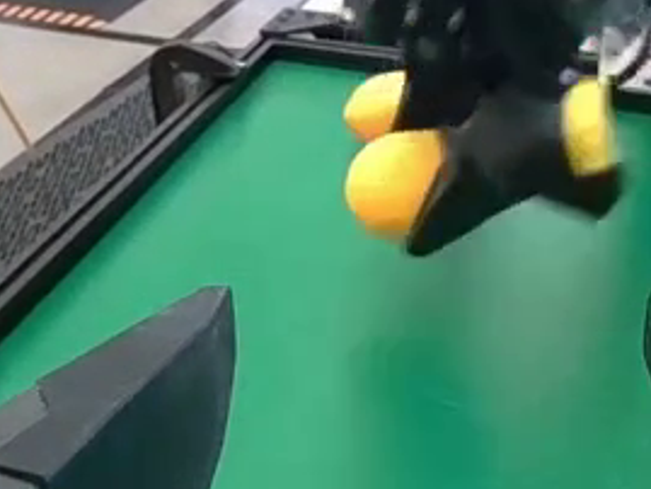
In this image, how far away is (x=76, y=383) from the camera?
0.078 meters

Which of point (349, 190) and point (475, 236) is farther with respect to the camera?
point (475, 236)

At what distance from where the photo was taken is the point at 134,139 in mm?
1102

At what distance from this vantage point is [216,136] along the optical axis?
589 millimetres

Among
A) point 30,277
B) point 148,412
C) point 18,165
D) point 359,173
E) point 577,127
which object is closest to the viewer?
point 148,412

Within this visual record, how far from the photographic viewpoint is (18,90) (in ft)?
8.282

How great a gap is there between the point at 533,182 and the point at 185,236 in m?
0.252

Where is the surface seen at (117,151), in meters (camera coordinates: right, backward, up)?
(-0.283, -1.086, 0.129)

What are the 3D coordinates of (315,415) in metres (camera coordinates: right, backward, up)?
(-0.004, -0.377, -0.080)

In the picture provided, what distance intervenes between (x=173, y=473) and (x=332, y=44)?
0.633m

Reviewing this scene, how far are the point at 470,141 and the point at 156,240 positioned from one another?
0.234 m

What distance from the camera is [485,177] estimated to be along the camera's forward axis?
1.076 ft

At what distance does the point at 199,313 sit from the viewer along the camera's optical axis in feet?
0.316

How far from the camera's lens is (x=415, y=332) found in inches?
16.47

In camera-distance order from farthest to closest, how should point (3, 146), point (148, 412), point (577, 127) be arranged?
1. point (3, 146)
2. point (577, 127)
3. point (148, 412)

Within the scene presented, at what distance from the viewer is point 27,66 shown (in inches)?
105.14

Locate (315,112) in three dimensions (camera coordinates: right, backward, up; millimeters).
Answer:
(-7, -615, 104)

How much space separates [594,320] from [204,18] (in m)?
2.789

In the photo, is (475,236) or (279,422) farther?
(475,236)

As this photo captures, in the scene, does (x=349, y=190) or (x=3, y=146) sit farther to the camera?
(x=3, y=146)

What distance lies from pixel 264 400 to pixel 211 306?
294 mm

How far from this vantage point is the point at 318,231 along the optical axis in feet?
1.613

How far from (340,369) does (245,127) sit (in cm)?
26.0
